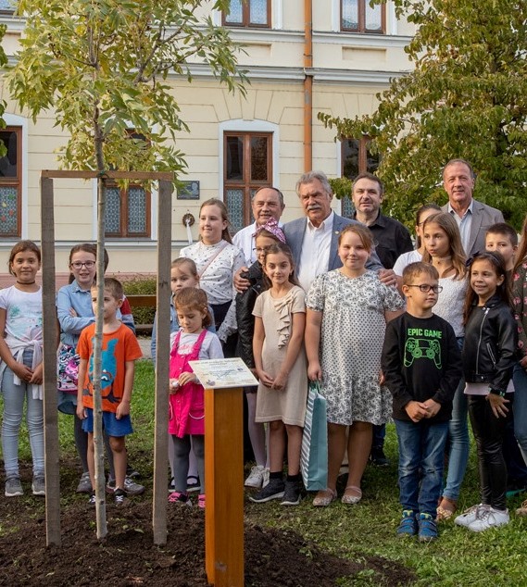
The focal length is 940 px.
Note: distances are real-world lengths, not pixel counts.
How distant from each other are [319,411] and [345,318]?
64cm

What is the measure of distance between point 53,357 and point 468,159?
8.01m

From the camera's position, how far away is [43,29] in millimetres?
4125

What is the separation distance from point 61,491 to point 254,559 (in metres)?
2.56

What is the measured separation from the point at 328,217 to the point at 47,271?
9.04ft

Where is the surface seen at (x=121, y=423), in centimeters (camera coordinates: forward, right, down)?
(635, -96, 88)

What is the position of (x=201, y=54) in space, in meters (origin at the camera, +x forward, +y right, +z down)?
(4.62, -0.30, -1.18)

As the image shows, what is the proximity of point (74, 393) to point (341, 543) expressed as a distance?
234 cm

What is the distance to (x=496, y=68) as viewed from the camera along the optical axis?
1206 cm

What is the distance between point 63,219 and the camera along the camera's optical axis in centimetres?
1720

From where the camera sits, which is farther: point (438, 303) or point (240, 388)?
point (438, 303)

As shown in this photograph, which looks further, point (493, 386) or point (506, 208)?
point (506, 208)

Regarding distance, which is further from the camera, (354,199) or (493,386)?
(354,199)

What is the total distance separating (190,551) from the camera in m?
4.48

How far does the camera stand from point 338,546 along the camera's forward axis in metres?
5.30

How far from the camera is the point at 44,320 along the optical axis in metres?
4.45

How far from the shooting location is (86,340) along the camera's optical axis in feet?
20.9

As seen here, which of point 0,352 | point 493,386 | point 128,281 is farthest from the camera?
point 128,281

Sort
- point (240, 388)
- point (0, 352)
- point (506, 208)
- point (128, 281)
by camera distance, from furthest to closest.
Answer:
point (128, 281) → point (506, 208) → point (0, 352) → point (240, 388)

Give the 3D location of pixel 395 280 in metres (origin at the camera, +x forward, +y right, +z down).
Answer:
(6.35, 0.89, -0.09)

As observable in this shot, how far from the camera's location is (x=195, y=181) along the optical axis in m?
17.8

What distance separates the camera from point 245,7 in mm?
18203

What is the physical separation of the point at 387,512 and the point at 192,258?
7.66 ft
